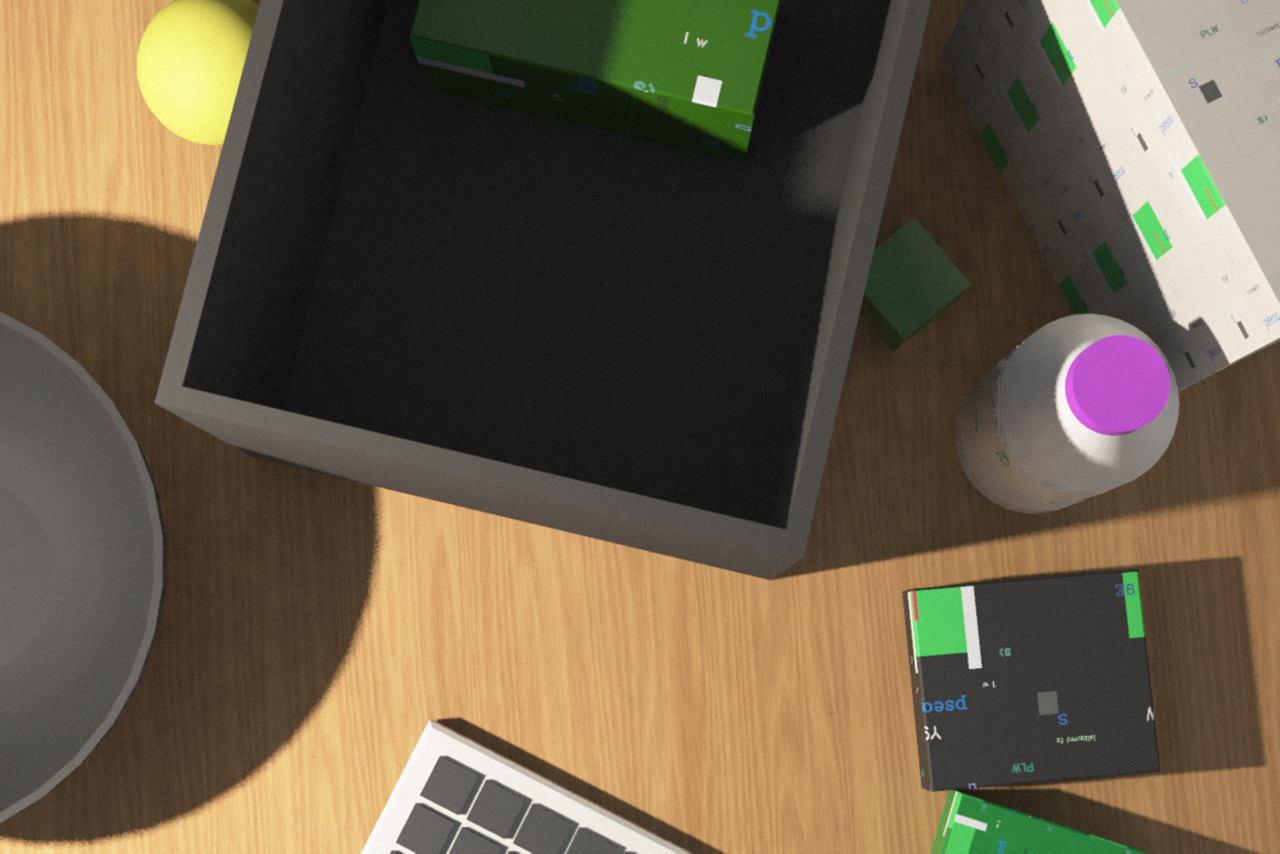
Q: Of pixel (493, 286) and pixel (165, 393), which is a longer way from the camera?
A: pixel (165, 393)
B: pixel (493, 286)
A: B: pixel (493, 286)
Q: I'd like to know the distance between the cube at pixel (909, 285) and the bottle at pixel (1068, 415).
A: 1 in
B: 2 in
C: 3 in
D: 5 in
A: D: 5 in
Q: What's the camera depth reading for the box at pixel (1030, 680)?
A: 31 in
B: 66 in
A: A: 31 in
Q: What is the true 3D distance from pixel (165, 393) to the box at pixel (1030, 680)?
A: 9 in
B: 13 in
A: B: 13 in
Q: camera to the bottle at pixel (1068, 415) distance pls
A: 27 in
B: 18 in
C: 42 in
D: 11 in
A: A: 27 in
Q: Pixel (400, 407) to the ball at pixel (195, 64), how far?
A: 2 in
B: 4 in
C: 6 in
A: C: 6 in
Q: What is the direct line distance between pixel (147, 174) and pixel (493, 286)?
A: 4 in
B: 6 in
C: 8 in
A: B: 6 in
